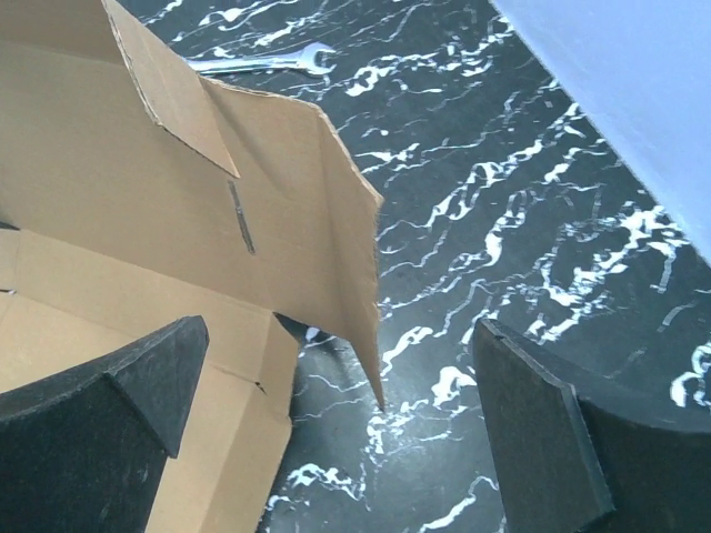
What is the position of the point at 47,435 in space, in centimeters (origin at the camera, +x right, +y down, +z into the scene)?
(-4.8, 2.6, 7.4)

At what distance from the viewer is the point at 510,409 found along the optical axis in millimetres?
112

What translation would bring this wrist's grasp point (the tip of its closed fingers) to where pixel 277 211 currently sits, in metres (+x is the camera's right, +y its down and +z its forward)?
(-0.036, -0.049, 0.114)

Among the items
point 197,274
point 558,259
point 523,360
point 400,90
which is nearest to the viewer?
point 523,360

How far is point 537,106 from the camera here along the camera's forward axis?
0.51 metres

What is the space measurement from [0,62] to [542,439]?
0.32m

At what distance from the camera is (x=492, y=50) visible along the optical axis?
1.717 feet

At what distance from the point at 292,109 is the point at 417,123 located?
12.54 inches

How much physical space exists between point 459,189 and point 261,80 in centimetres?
23.2

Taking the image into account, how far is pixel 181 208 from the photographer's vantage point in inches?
12.05

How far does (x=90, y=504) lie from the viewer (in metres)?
0.09

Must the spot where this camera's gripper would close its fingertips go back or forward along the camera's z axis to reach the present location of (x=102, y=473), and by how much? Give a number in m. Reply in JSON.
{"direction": "back", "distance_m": 0.059}

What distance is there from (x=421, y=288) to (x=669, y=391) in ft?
0.83

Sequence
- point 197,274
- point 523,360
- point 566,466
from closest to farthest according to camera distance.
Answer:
1. point 566,466
2. point 523,360
3. point 197,274

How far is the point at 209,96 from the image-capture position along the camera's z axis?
0.683 feet

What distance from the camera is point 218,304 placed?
386mm

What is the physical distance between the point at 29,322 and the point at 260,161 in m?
0.32

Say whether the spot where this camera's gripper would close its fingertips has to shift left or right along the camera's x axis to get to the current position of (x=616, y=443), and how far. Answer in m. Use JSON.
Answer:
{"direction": "right", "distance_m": 0.043}

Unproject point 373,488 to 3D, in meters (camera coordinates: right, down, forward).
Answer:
(0.016, 0.192, 0.413)

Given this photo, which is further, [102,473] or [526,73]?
[526,73]

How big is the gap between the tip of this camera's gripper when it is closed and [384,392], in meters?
0.30

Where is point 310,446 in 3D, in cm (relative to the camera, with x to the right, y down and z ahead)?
(-3.9, 15.7, 41.8)

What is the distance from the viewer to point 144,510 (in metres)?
0.11

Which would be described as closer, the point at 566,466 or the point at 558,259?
the point at 566,466

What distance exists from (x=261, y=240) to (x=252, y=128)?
0.290ft

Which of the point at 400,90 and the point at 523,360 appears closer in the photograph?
the point at 523,360

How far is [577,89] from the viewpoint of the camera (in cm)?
50.9
